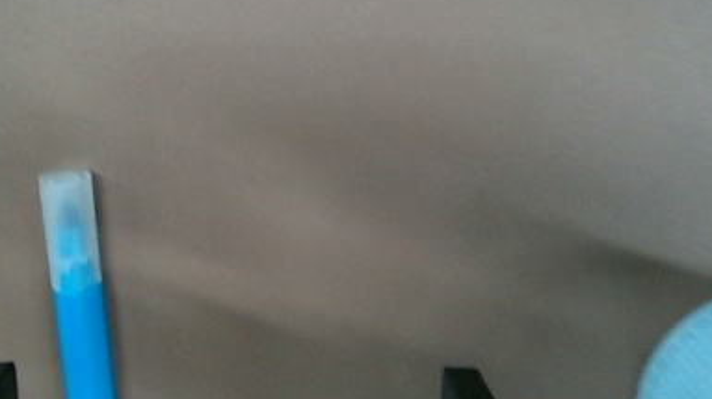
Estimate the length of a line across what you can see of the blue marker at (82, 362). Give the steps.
Physical size: about 1.5 cm
Endpoints: (63, 365), (111, 359)
Apparent size = sqrt((111 - 63)^2 + (365 - 359)^2) = 48 px
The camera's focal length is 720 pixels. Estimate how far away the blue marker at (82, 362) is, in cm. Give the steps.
Distance from the camera = focal length * physical size / apparent size = 720 * 1.5 / 48 = 22.5 cm
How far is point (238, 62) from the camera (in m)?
0.209
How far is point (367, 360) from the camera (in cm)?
22.9
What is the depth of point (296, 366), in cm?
23.1
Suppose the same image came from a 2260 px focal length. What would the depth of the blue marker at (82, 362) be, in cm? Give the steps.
Distance from the camera = focal length * physical size / apparent size = 2260 * 1.5 / 48 = 70.6 cm
